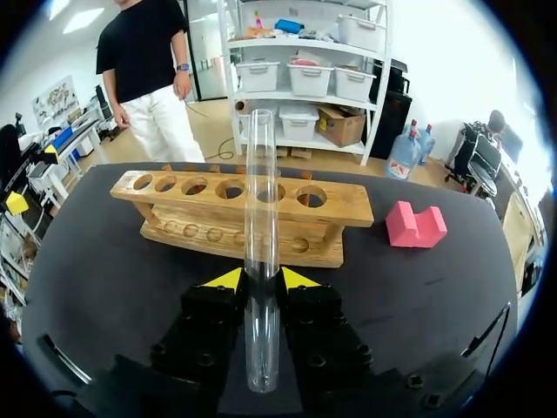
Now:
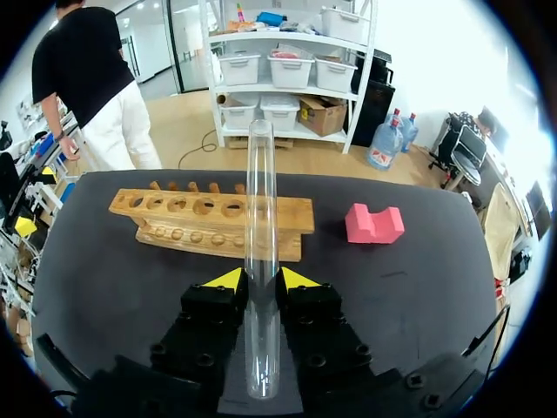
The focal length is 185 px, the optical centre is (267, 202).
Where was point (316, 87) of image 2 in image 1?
[335, 96]
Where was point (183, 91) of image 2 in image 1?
[200, 99]
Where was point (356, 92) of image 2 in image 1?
[374, 102]
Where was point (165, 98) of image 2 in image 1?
hidden
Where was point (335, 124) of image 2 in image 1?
[354, 134]
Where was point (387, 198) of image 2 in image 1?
[424, 201]
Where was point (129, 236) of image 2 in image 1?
[133, 231]
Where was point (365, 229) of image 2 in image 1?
[411, 228]
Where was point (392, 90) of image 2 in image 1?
[409, 100]
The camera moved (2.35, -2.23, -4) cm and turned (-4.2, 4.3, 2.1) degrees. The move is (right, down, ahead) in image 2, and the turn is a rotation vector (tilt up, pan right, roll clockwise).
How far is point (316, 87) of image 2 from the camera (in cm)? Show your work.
Same point in image 1: (335, 96)
Lens distortion: too large to triangulate
Depth ~ 111.4 cm
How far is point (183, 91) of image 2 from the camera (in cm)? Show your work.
Same point in image 1: (200, 99)
Lens distortion: too large to triangulate
Depth ~ 274.6 cm
